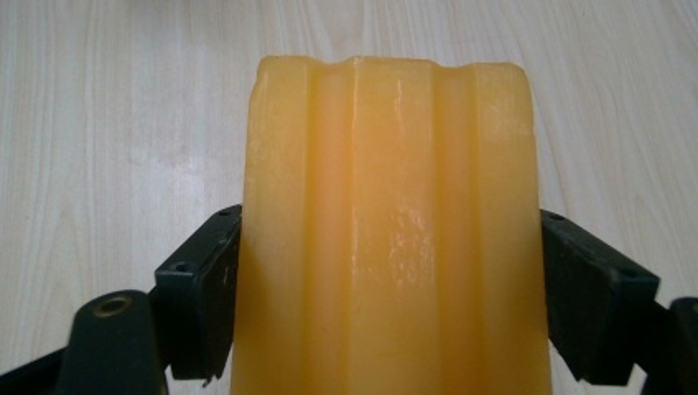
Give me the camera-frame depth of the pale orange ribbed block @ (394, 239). Approx. 7.5 centimeters
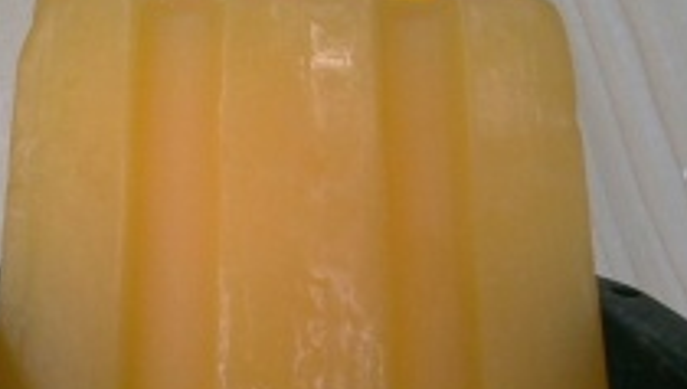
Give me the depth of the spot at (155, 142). Approx. 7.9 centimeters
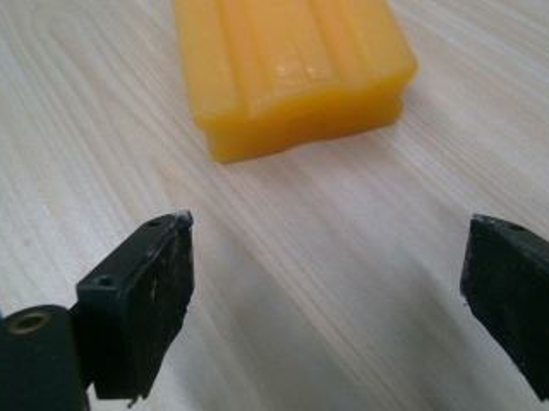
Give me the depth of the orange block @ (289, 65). Approx. 11.9 centimeters
